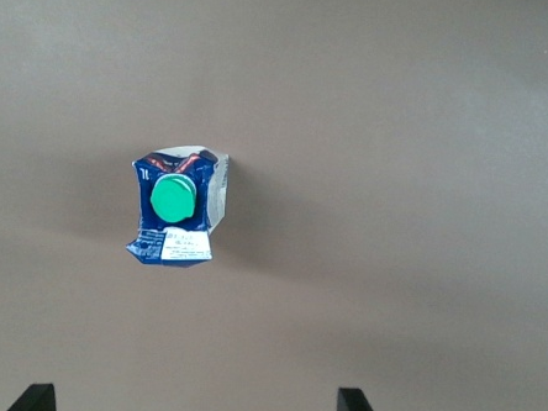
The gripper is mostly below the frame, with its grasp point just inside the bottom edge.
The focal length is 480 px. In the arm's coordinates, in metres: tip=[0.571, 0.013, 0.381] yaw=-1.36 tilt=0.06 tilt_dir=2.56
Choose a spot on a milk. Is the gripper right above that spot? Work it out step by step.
Milk: at (177, 209)
Where the gripper would land: (233, 225)
Offset right in the picture ≈ -0.034 m
Offset up in the picture ≈ 0.043 m
Picture right, in the arm's axes = (cos(yaw), sin(yaw)) = (cos(-1.36), sin(-1.36)) = (0.209, -0.978)
Picture up, in the arm's axes = (-sin(yaw), cos(yaw)) = (0.978, 0.209)
Move = offset right * picture right + offset up * picture up = -0.034 * (0.209, -0.978) + 0.043 * (0.978, 0.209) = (0.035, 0.042) m
Goal = tip + move = (0.571, 0.013) + (0.035, 0.042) = (0.606, 0.055) m
Distance to move = sqrt(0.035^2 + 0.042^2) = 0.055 m
Lined up (within 0.02 m)? 0.055 >= 0.02, so no
